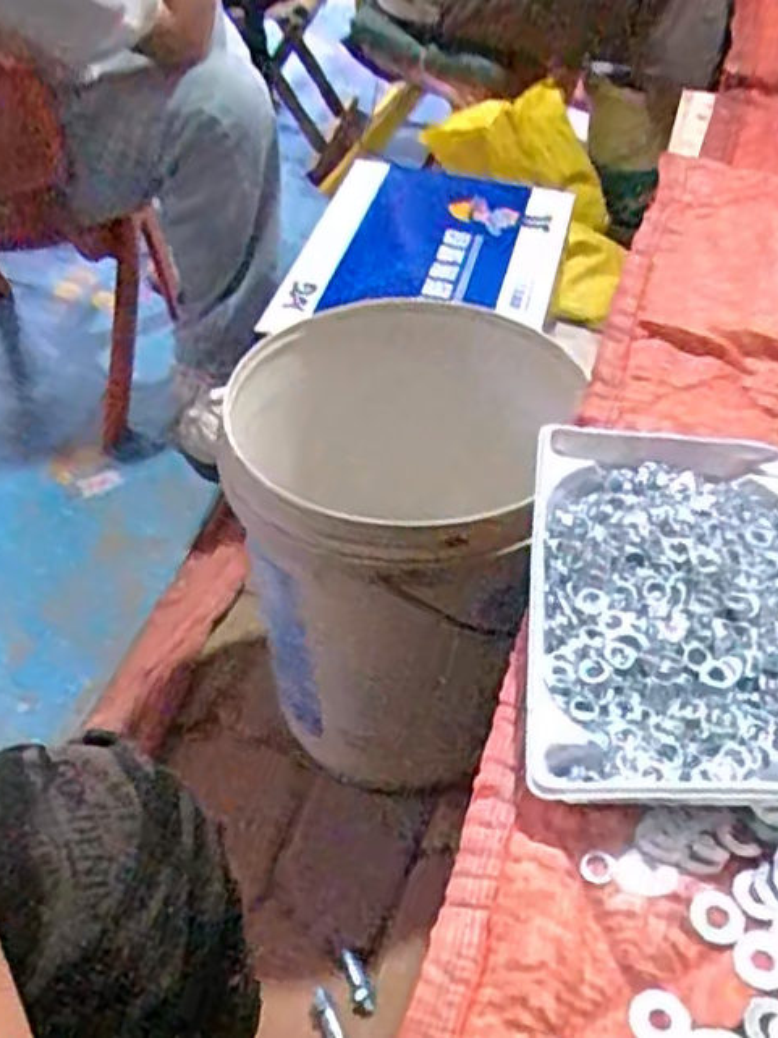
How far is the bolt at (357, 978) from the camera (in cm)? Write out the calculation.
Edges: (346, 948), (368, 1016)
Physical size ≈ 6.1 cm
Size in the image = √((368 - 346)² + (1016 - 948)²) = 71 px
Focal length ≈ 1020 px
Distance = focal length × physical size / size in the image = 1020 × 6.1 / 71 = 87.6 cm
